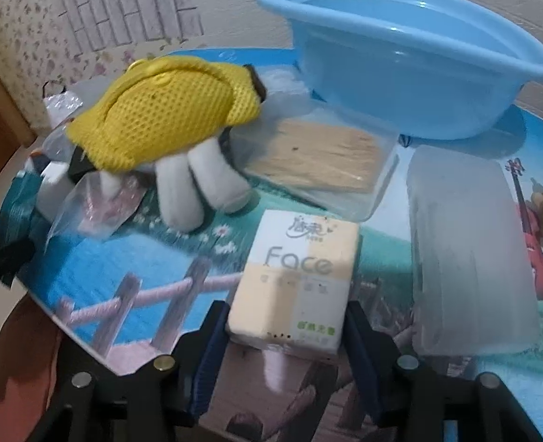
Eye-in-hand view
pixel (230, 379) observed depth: 11.5 centimeters.
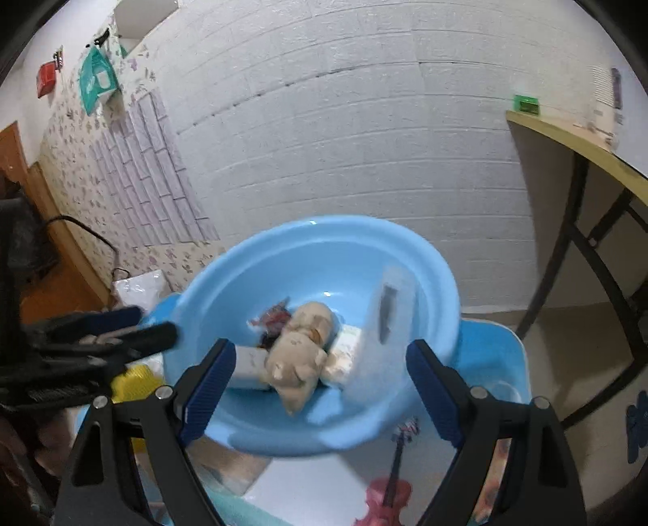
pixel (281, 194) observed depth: 65.0 centimeters.
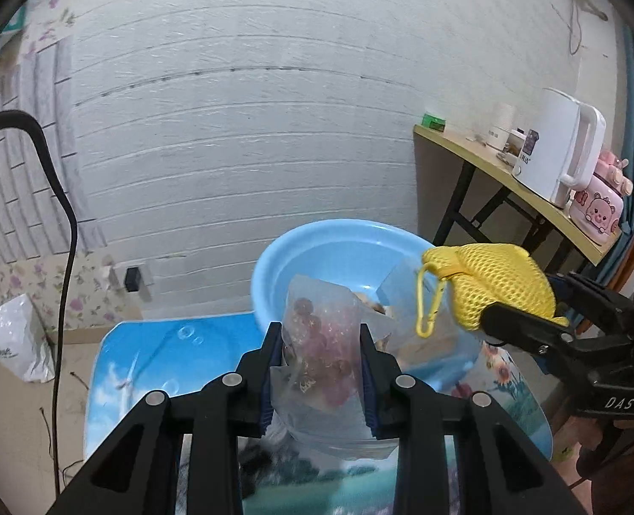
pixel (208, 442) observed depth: 5.0 centimeters.
